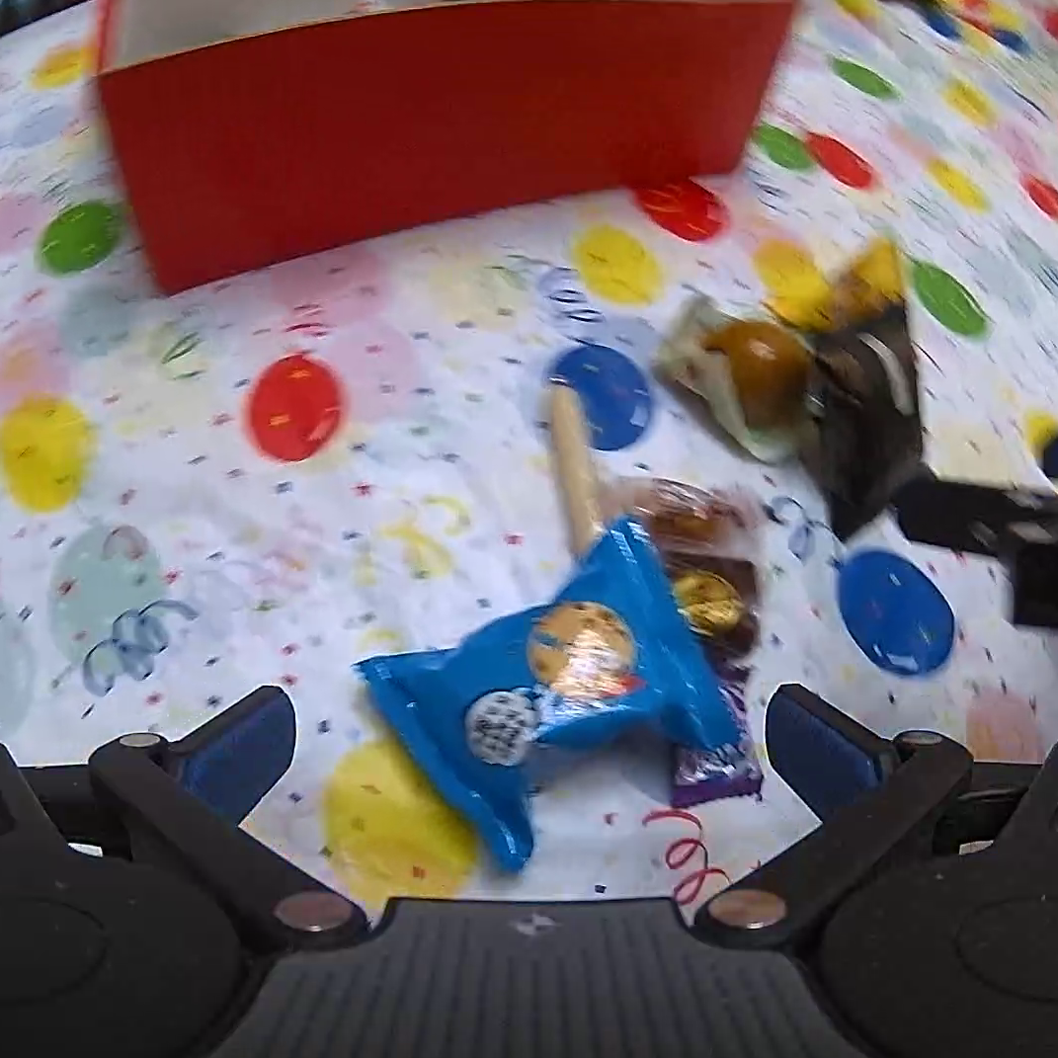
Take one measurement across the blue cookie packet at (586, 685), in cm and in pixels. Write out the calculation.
Real size ≈ 7.8 cm
Endpoints: (425, 773), (689, 629)
Size in pixels = √((689 − 425)² + (773 − 629)²) = 301 px
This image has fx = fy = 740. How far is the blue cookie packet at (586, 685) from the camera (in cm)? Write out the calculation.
Depth = focal length × real size ÷ size in pixels = 740 × 7.8 ÷ 301 = 19.2 cm
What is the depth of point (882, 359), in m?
0.226
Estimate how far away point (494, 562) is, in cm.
22.8
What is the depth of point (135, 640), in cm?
20.2
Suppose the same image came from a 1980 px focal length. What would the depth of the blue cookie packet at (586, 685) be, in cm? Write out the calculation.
Depth = focal length × real size ÷ size in pixels = 1980 × 7.8 ÷ 301 = 51.3 cm
